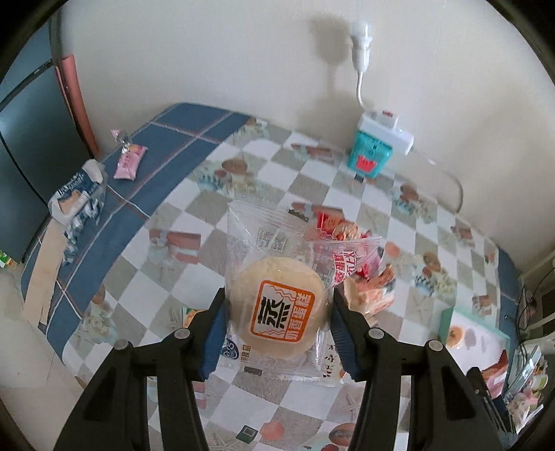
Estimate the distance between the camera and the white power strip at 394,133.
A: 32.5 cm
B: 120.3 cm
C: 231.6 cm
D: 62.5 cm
A: 32.5 cm
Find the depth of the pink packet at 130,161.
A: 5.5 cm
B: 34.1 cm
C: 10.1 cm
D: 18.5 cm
B: 34.1 cm
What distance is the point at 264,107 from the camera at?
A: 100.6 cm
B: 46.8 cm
B: 46.8 cm
